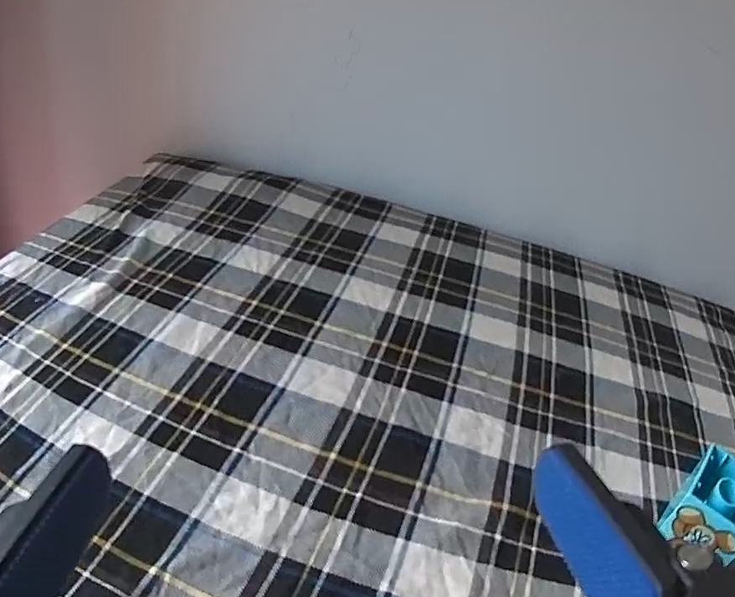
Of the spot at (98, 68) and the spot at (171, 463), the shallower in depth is the spot at (171, 463).
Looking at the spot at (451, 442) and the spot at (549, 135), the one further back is the spot at (549, 135).
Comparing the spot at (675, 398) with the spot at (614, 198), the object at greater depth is the spot at (614, 198).
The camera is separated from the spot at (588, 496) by 8.7 cm.
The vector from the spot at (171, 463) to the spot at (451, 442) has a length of 10.9 cm.
